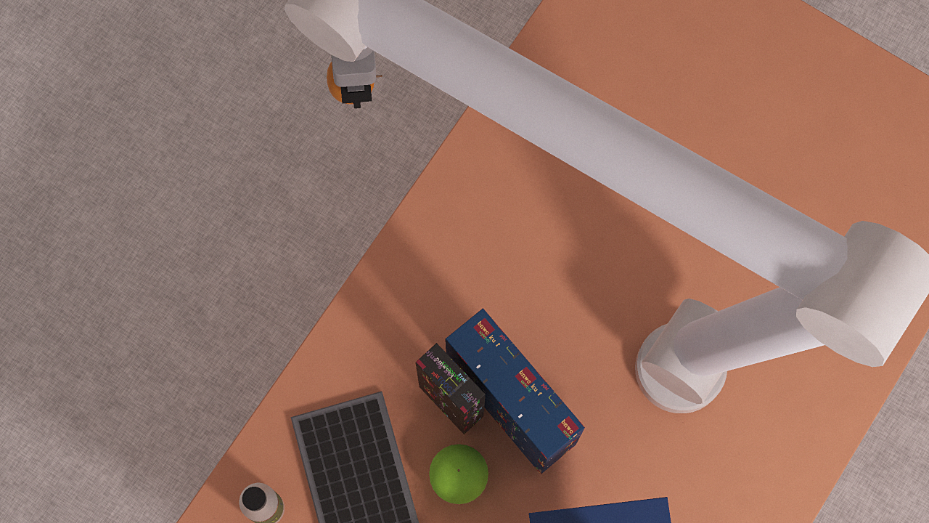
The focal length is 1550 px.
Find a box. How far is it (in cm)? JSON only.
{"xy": [514, 391], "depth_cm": 198.5}
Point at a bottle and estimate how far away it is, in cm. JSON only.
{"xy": [261, 503], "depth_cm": 197.9}
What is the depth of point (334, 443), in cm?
211.6
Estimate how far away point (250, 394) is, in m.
2.773
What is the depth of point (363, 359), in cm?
216.2
